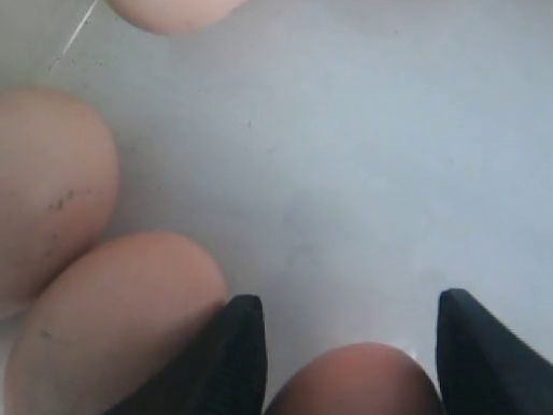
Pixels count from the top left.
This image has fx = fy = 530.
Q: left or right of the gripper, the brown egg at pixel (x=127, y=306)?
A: To center on the brown egg at pixel (x=127, y=306), the arm must translate left.
